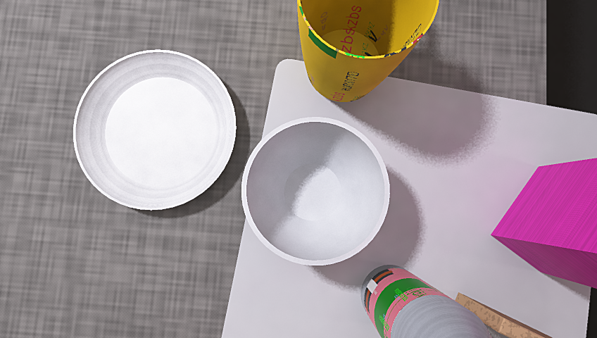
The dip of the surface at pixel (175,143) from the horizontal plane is 0°.
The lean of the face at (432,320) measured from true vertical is 21°.
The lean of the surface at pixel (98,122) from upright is 63°.
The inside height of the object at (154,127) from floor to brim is 1.2cm.
